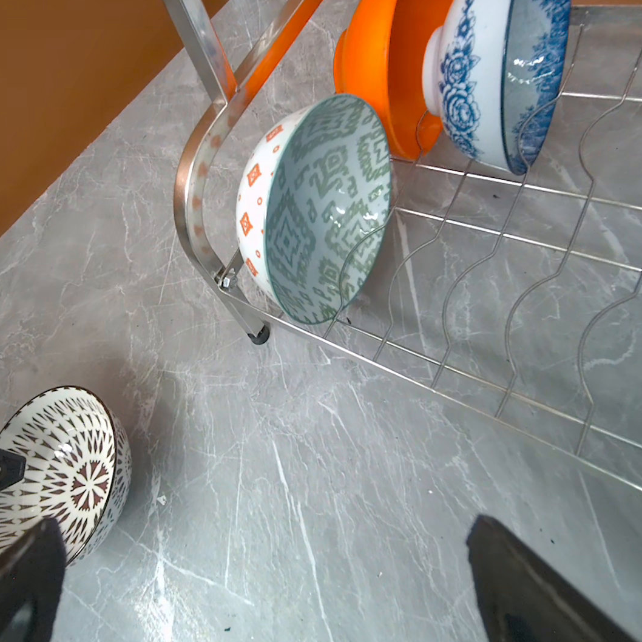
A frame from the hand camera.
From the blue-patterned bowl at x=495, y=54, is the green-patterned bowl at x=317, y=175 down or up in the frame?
down

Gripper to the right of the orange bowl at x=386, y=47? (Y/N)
N.

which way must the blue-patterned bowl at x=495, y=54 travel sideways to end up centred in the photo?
left

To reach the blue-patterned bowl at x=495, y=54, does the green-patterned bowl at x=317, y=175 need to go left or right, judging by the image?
right

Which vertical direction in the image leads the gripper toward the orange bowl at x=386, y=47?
up

